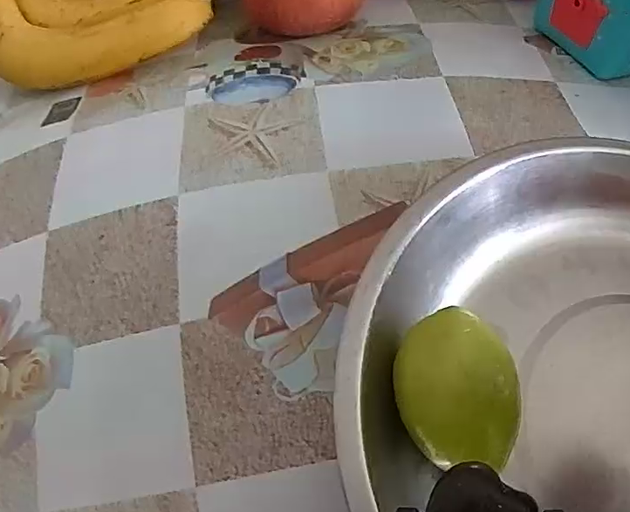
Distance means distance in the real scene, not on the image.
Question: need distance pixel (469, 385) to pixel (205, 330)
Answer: From pixel (469, 385) to pixel (205, 330) it is 0.101 m.

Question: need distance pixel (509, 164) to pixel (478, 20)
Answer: From pixel (509, 164) to pixel (478, 20) it is 0.169 m.

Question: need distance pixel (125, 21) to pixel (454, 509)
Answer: From pixel (125, 21) to pixel (454, 509) it is 0.296 m.

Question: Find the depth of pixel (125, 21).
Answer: From where the picture was taken, pixel (125, 21) is about 0.276 m away.

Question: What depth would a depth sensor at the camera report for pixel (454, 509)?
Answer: Pixel (454, 509) has a depth from the camera of 0.103 m.

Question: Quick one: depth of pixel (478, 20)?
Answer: As far as I can tell, pixel (478, 20) is 0.310 m from the camera.

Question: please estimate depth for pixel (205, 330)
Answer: Seen from the camera, pixel (205, 330) lies at a depth of 0.197 m.

